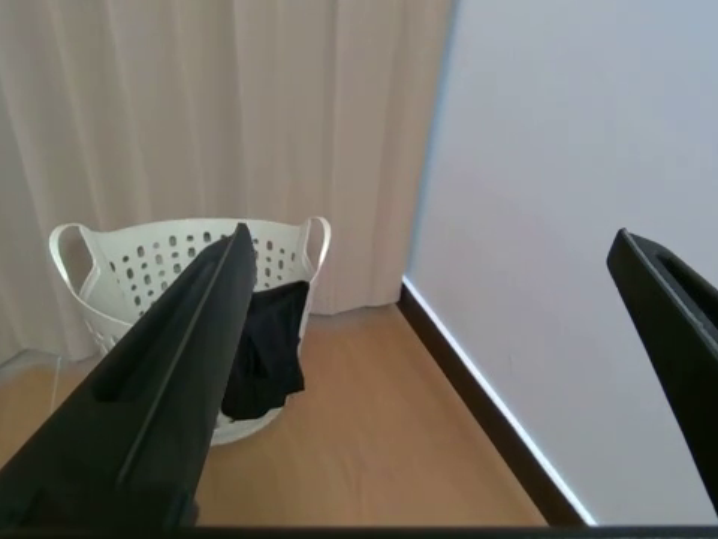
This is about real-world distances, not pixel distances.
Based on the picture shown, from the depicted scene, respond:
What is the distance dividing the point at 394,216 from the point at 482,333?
35.7 centimetres

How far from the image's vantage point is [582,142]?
0.702 metres

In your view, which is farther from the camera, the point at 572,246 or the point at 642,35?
the point at 572,246

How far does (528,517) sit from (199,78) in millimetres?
996

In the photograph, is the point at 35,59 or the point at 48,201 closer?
the point at 35,59

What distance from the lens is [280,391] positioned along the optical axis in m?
0.789

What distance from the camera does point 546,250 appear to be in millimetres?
804

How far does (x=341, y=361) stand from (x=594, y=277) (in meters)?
0.655

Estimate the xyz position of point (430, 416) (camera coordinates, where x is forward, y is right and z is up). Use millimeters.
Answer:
(1060, 159, -323)

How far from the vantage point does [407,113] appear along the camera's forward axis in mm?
1042

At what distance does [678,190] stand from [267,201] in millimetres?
766

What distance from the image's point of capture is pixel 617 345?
0.690 meters

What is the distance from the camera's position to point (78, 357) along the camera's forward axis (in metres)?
1.091

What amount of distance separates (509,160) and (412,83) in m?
0.287

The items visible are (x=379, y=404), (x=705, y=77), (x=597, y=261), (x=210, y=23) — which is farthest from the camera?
(x=379, y=404)

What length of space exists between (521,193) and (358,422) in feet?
1.883

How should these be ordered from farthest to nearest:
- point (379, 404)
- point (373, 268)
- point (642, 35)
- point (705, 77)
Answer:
point (373, 268) → point (379, 404) → point (642, 35) → point (705, 77)

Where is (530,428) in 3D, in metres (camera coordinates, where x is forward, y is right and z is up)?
(0.906, 0.328, -0.304)

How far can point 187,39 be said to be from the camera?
33.36 inches

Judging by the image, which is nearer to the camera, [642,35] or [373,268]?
[642,35]

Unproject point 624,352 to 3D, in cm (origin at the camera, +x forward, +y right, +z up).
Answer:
(67.6, 38.5, -12.0)

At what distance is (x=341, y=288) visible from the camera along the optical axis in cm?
126.6

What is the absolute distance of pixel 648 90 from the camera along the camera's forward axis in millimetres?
591
